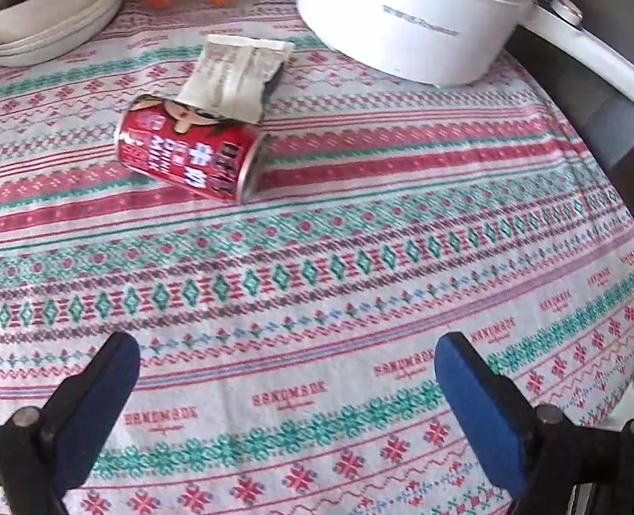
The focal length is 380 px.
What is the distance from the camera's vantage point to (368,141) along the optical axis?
0.912ft

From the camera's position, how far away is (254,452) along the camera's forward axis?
7.13 inches

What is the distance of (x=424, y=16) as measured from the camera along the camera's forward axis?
0.23 m

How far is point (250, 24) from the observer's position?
0.31 meters

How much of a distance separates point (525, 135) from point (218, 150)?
301mm

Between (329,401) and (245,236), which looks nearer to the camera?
(329,401)

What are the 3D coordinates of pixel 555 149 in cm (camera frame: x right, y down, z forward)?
(24.6, -10.5, 31.7)

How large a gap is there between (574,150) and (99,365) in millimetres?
448

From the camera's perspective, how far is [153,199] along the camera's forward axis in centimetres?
22.6

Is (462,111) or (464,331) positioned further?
(462,111)

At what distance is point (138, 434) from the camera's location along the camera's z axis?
6.70 inches

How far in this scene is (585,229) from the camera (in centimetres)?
28.7

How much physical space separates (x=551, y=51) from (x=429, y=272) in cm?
47.4

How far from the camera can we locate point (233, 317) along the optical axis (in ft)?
0.69

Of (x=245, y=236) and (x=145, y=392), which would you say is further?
(x=245, y=236)

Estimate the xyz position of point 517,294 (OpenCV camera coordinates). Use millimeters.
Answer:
(148, 29, 250)

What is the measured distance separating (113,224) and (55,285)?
55mm

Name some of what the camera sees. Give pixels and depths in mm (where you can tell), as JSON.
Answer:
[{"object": "crumpled white paper wrapper", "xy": [237, 78], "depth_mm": 261}, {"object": "round desk", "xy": [302, 460], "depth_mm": 184}, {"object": "red printed drink can", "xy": [192, 150], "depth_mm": 194}, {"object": "long handle", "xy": [597, 53]}]
